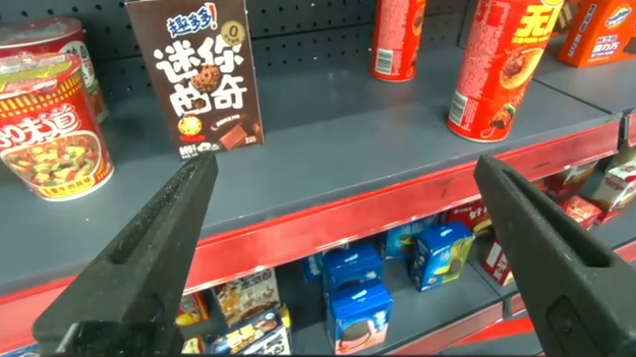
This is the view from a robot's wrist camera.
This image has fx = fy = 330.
depth at pixel (8, 110): 233 millimeters
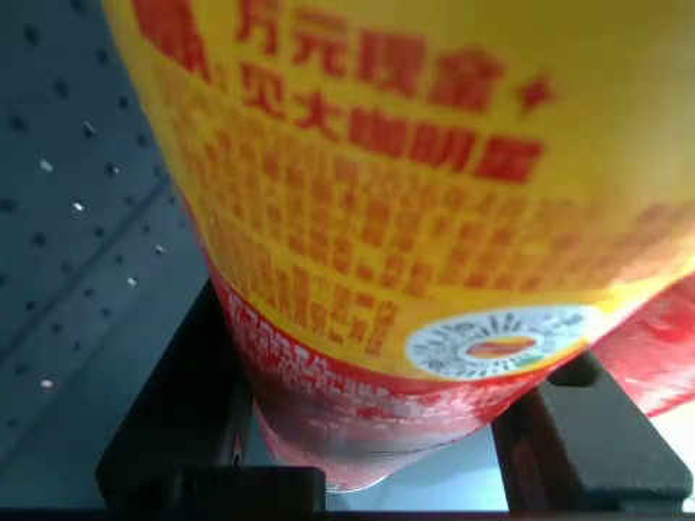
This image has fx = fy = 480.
depth at pixel (131, 200): 232 millimeters
